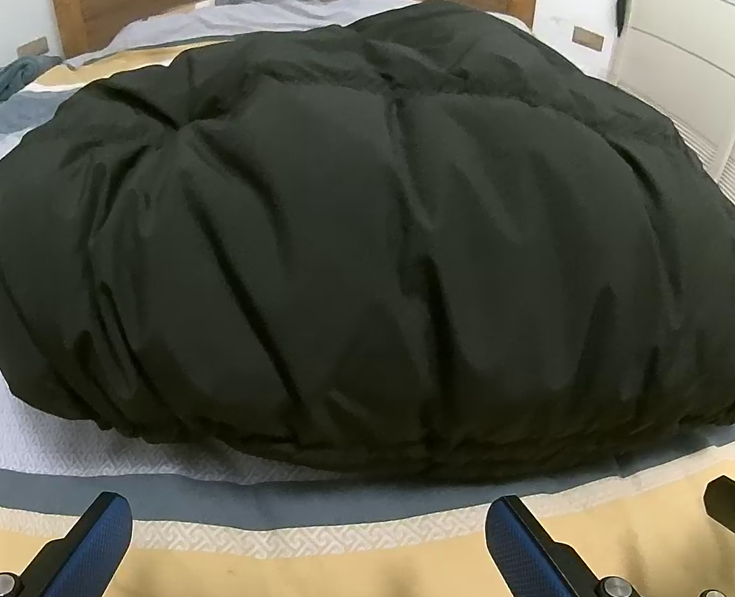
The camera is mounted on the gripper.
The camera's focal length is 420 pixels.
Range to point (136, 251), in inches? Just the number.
4.9

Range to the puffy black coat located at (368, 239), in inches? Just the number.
5.2

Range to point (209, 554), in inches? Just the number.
5.8

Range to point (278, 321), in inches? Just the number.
5.0

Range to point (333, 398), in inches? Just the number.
5.3

